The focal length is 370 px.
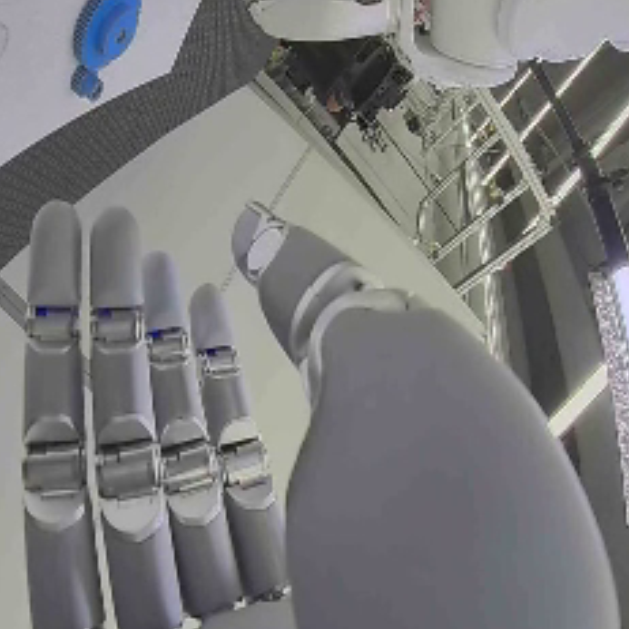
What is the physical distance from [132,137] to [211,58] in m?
0.152

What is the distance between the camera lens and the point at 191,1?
326 millimetres

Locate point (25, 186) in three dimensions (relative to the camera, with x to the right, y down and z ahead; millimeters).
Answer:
(-256, -101, 266)

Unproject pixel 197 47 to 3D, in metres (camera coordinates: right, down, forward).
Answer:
(-0.146, -0.278, 0.420)

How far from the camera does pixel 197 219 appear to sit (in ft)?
3.920

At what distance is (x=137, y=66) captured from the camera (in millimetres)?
323

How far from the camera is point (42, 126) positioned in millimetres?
239

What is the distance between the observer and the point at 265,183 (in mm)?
1319

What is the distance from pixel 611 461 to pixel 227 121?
8.117ft

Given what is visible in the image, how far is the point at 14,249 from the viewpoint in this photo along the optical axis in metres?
0.299

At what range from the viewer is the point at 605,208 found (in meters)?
0.575

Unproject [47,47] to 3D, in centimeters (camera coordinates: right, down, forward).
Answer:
(-17.8, -15.4, 19.2)

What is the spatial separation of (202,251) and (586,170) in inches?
42.78

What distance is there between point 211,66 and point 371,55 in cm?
149.6

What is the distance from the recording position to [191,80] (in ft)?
1.568

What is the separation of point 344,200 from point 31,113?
121.2cm

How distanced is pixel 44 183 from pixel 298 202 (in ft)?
3.581

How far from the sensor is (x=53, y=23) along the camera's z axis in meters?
0.183
